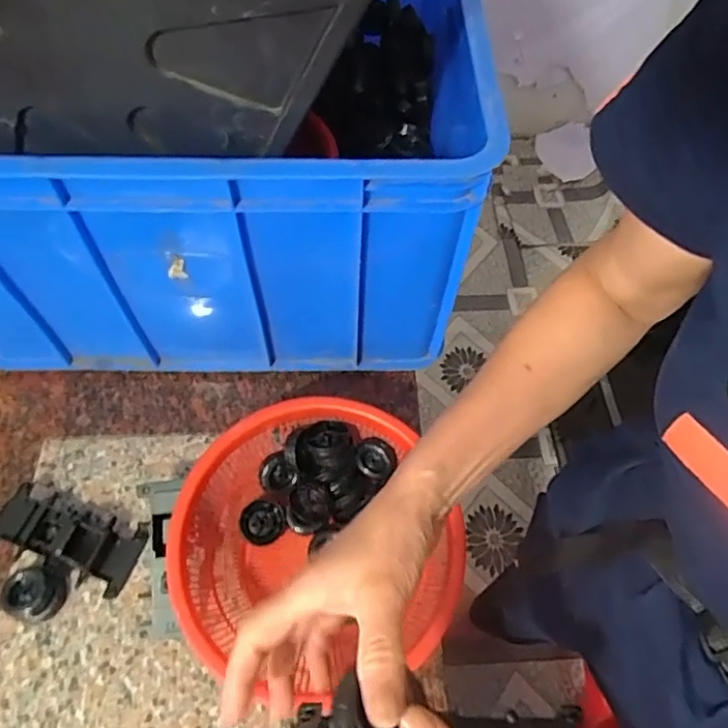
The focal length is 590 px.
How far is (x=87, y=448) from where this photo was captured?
69.9cm

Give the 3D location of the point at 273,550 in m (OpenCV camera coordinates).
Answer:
(-0.097, 0.197, 0.654)

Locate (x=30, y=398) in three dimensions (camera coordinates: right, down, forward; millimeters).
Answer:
(-406, 39, 724)

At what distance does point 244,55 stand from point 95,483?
1.637ft

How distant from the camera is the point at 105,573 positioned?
2.075 ft

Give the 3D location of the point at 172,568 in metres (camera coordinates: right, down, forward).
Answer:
(-0.177, 0.186, 0.565)

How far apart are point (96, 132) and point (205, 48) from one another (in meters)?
0.13

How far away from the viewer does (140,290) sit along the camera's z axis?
594 millimetres

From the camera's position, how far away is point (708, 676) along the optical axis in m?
0.30

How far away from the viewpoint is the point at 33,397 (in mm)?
725

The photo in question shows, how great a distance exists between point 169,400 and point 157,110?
1.262 ft

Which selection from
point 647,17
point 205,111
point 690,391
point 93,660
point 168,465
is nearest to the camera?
point 690,391

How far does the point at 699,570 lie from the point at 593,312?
16.8 cm

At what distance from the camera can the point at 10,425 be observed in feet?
2.32

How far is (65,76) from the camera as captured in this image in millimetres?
406

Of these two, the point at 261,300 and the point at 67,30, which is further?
the point at 261,300

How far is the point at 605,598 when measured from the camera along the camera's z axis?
14.37 inches

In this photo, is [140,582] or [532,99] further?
[532,99]

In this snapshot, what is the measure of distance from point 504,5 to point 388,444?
4.179 feet

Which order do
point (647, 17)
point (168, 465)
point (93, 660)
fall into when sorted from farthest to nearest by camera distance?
1. point (647, 17)
2. point (168, 465)
3. point (93, 660)

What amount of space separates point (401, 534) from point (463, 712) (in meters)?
0.96

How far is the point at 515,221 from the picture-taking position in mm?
1637

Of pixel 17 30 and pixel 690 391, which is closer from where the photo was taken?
pixel 690 391
